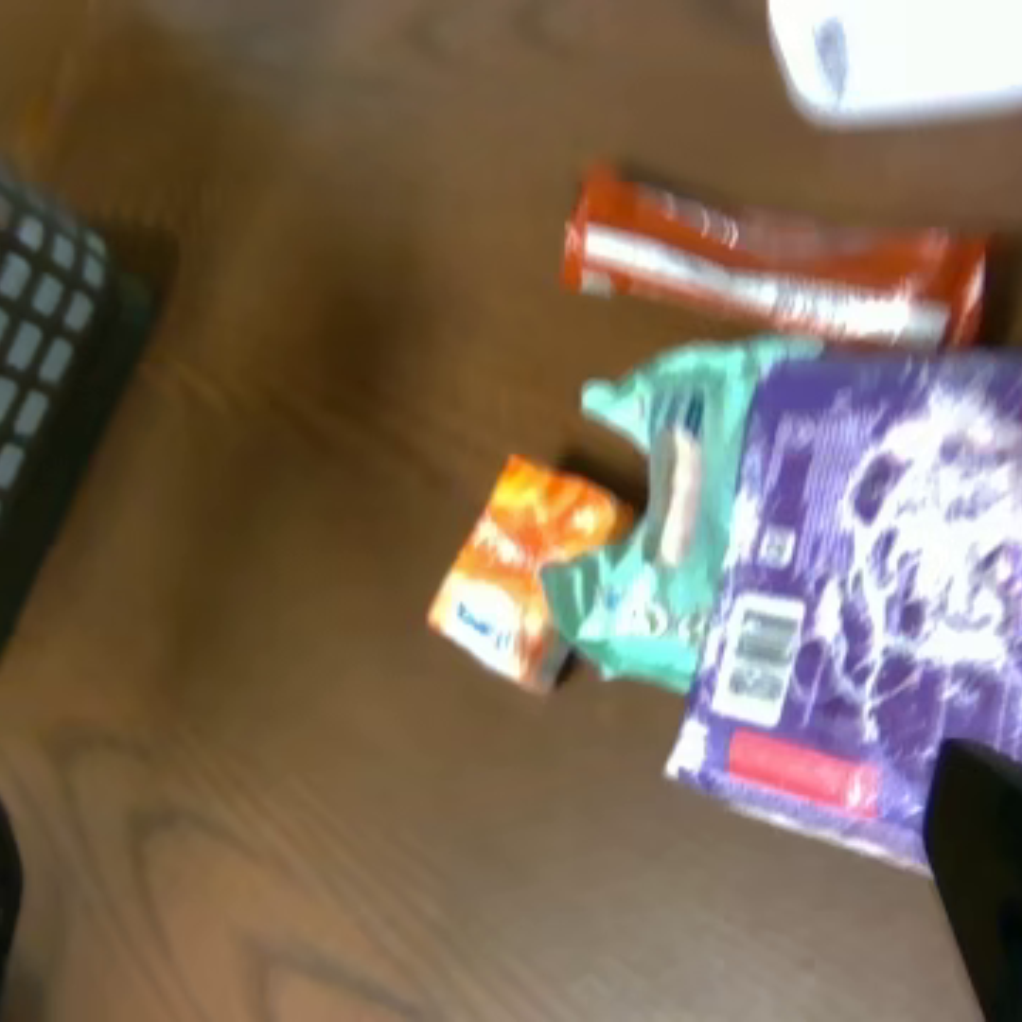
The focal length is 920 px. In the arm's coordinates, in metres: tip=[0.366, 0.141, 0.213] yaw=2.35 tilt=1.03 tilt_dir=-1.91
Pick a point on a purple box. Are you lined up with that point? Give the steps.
Purple box: pixel (1009, 583)
Where the gripper would land if lowered vertically: (903, 914)
Offset right in the image ≈ 0.048 m
Offset up in the image ≈ 0.065 m
Image right, in the arm's axes = (cos(yaw), sin(yaw)) = (cos(2.35), sin(2.35)) = (-0.703, 0.711)
Image up, in the arm's axes = (-sin(yaw), cos(yaw)) = (-0.711, -0.703)
Move = offset right × image right + offset up × image up = 0.048 × (-0.703, 0.711) + 0.065 × (-0.711, -0.703) = (-0.080, -0.012) m
New position = tip + move = (0.366, 0.141) + (-0.080, -0.012) = (0.286, 0.129) m
Length of the move = √((-0.080)² + (-0.012)²) = 0.081 m
Lined up (within 0.02 m)? 0.081 ≥ 0.02, so no
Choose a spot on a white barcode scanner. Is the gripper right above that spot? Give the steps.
White barcode scanner: pixel (889, 61)
Where the gripper would land if lowered vertically: (903, 914)
Offset right in the image ≈ 0.054 m
Offset up in the image ≈ 0.252 m
Image right, in the arm's axes = (cos(yaw), sin(yaw)) = (cos(2.35), sin(2.35)) = (-0.703, 0.711)
Image up, in the arm's axes = (-sin(yaw), cos(yaw)) = (-0.711, -0.703)
Move = offset right × image right + offset up × image up = 0.054 × (-0.703, 0.711) + 0.252 × (-0.711, -0.703) = (-0.217, -0.139) m
New position = tip + move = (0.366, 0.141) + (-0.217, -0.139) = (0.149, 0.002) m
Length of the move = √((-0.217)² + (-0.139)²) = 0.258 m
Lined up (within 0.02 m)? 0.258 ≥ 0.02, so no
